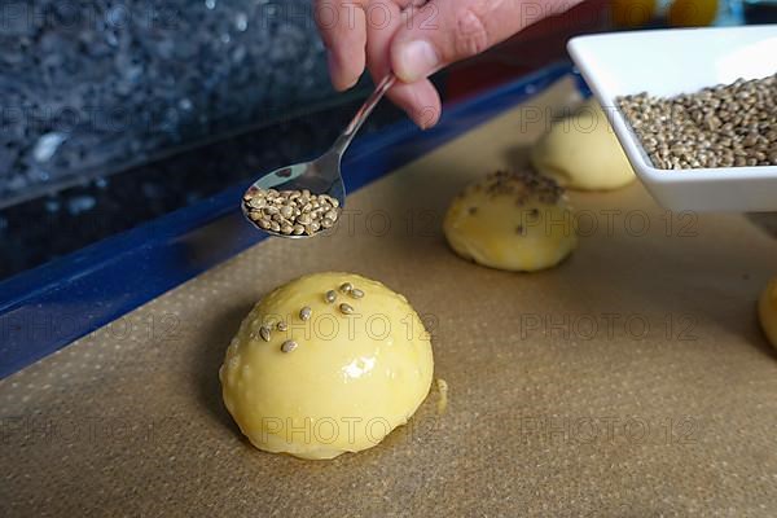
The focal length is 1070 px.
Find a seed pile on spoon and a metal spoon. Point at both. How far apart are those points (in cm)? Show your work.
Seed pile on spoon: pixel (292, 211), depth ≈ 35.4 cm
Metal spoon: pixel (319, 167), depth ≈ 37.1 cm
Difference across the image ≈ 1.8 cm
Depth difference = 37.1 - 35.4 = 1.7 cm
Straight-line distance = sqrt(difference across the image^2 + depth difference^2) = sqrt(1.8^2 + 1.7^2) = 2.5 cm
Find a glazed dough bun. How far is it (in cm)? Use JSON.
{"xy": [325, 367], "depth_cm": 33.5}
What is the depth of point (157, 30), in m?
0.47
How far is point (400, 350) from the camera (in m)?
0.35
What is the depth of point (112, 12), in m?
0.45
